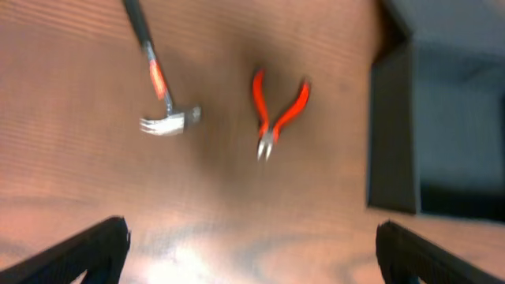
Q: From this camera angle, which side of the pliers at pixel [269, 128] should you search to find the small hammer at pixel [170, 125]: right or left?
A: left
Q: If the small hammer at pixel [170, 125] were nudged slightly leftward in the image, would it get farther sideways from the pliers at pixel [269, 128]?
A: yes
